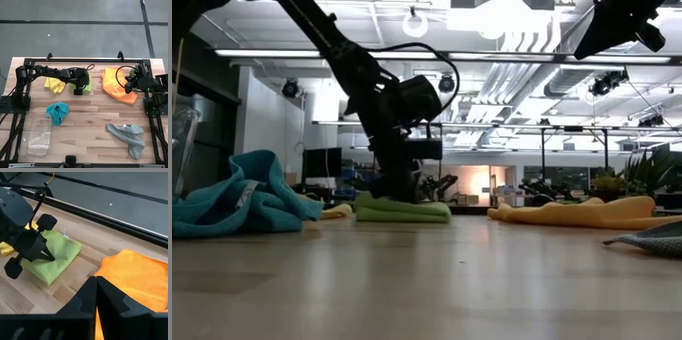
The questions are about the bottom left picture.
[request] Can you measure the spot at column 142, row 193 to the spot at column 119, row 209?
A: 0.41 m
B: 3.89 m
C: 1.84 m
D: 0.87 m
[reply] A
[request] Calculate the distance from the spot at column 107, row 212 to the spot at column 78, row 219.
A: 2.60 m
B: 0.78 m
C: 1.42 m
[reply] C
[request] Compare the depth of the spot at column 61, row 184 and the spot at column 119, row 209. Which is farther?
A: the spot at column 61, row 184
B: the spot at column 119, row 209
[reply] A
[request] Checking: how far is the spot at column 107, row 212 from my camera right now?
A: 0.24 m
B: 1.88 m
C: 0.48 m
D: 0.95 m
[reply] B
